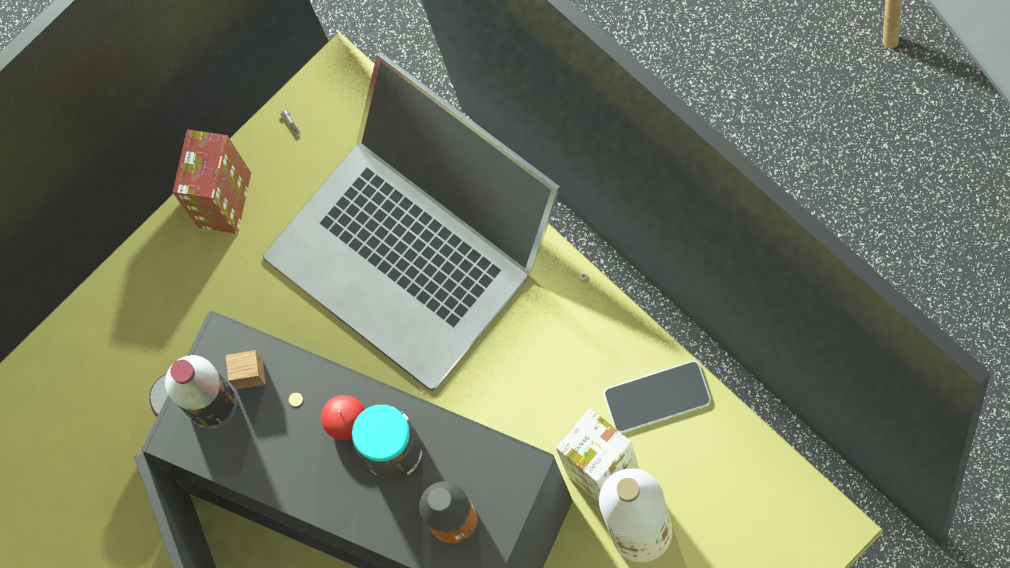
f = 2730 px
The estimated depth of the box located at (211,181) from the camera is 394 centimetres.
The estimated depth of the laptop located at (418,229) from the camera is 406 centimetres.
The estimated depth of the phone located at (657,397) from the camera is 396 centimetres.
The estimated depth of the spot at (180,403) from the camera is 359 centimetres.
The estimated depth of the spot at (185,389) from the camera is 356 centimetres.
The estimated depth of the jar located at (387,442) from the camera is 356 centimetres.
